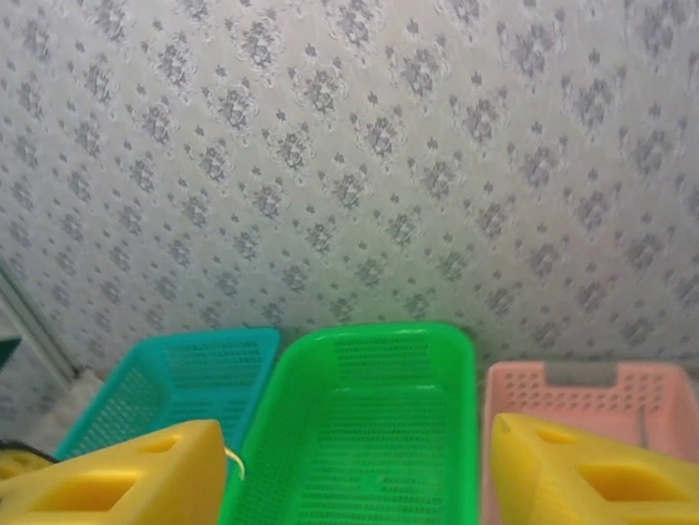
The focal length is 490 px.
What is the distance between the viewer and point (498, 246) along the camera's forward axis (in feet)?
2.069

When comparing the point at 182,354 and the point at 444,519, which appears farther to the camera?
the point at 182,354

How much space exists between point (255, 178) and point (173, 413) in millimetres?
408

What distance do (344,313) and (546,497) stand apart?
0.686 meters

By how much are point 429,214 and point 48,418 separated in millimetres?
753

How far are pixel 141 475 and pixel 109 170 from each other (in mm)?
716

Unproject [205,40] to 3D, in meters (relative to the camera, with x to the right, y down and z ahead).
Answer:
(-0.167, -0.257, 0.562)

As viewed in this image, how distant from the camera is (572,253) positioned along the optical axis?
614 millimetres

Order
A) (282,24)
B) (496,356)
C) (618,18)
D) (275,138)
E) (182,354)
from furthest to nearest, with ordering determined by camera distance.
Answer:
(182,354) > (496,356) > (275,138) > (282,24) > (618,18)

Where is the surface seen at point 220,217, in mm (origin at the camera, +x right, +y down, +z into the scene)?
(-185, -64, 701)

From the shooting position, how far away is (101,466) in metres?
0.073

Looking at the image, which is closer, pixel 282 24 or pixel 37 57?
pixel 282 24

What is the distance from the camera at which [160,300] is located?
829 millimetres

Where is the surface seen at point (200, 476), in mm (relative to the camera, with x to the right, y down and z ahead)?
(-25, 36, 82)

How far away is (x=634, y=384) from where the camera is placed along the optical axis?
0.560 m

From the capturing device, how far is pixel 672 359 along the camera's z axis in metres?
0.666

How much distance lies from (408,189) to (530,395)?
29.8 cm

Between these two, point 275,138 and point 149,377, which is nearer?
point 275,138

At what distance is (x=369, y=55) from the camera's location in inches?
20.96

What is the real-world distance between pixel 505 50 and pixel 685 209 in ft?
0.913

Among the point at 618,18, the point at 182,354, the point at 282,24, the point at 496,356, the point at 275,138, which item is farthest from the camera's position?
the point at 182,354

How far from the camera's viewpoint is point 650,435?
56.0 cm

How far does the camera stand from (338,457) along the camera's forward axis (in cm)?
64.3
